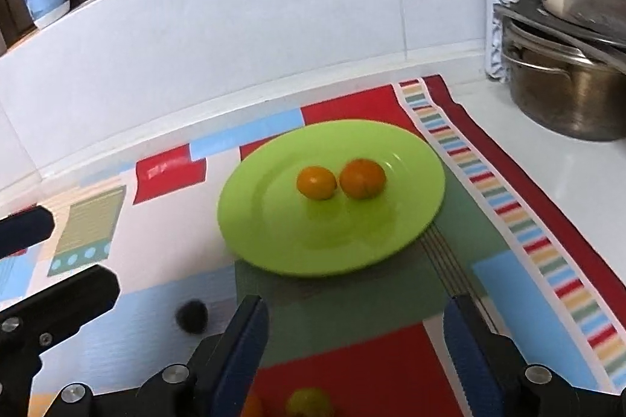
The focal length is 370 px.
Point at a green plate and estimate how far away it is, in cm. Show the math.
Pixel: (282, 232)
Opposite edges: (217, 213), (444, 183)
Apparent size = √((444 − 217)² + (213 − 183)²) = 229 px
Actual size ≈ 21.7 cm
Distance = focal length × actual size / apparent size = 370 × 21.7 / 229 = 35.1 cm
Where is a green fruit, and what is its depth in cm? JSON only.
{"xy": [308, 405], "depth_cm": 19.4}
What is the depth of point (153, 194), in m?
0.417
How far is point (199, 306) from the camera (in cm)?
26.2
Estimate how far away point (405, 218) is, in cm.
31.3
